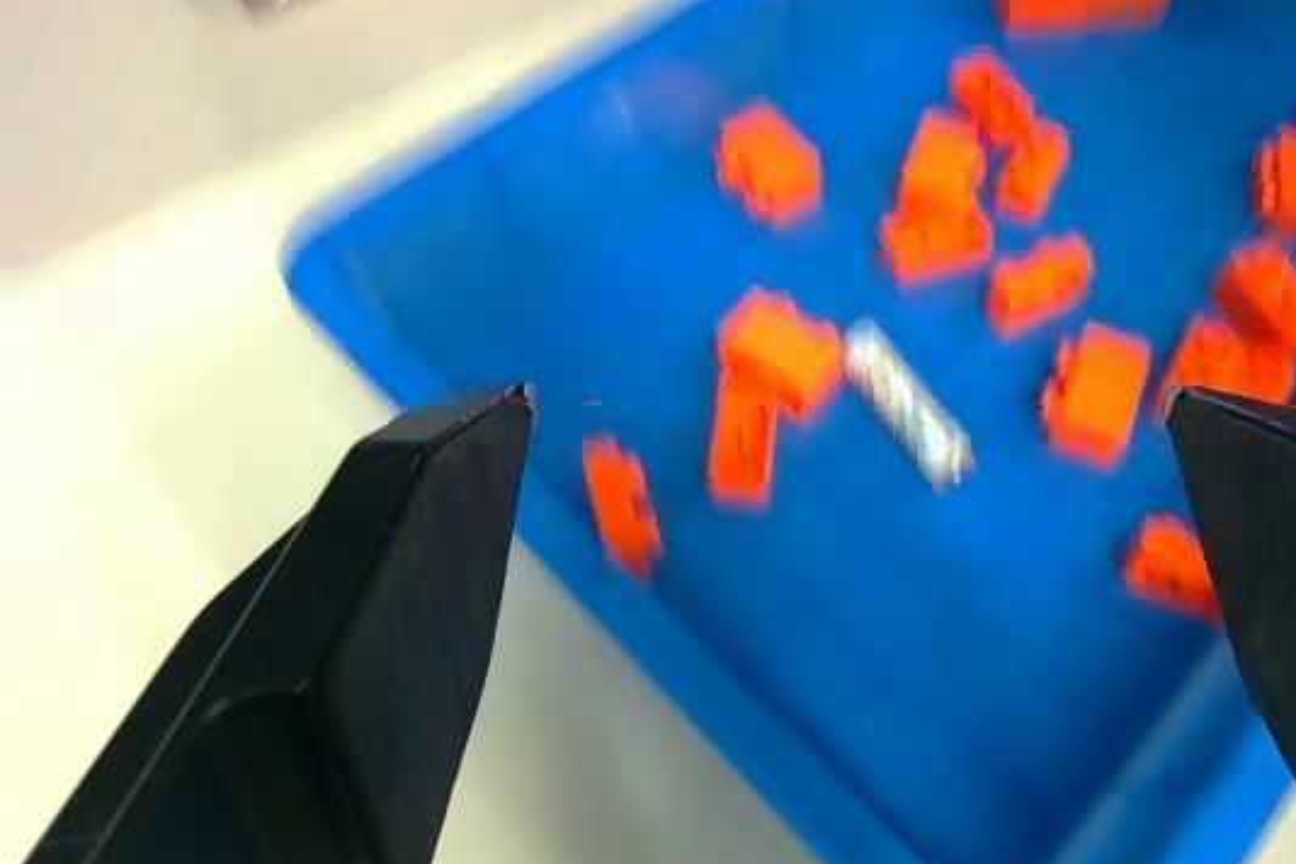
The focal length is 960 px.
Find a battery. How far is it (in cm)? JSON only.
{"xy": [935, 440], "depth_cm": 24.1}
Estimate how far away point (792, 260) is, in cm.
28.5
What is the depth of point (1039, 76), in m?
0.330
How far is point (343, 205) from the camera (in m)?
0.224
